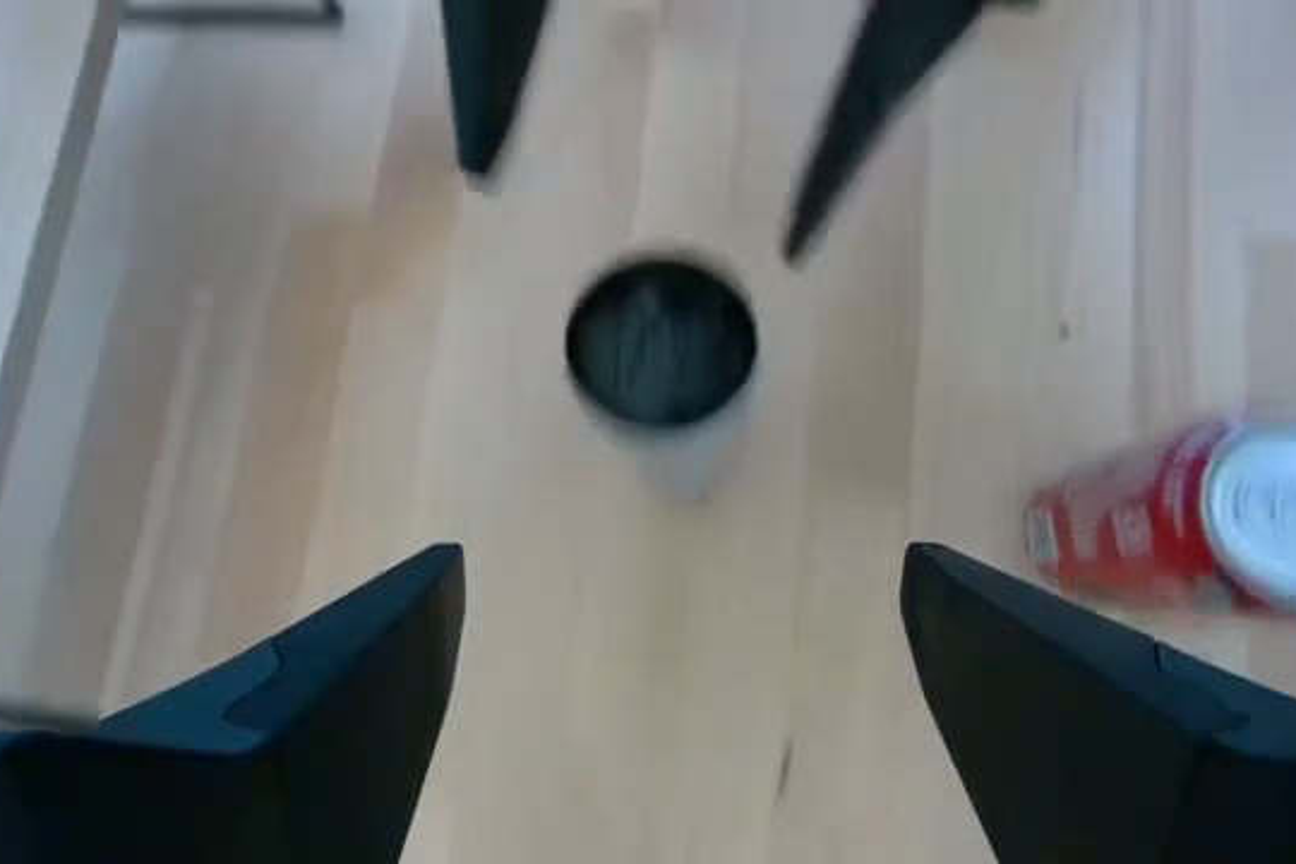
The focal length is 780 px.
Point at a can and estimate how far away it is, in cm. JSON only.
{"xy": [1138, 517], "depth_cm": 24.6}
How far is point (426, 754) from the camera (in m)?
0.091
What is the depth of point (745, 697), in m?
0.344
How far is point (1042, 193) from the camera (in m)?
0.368
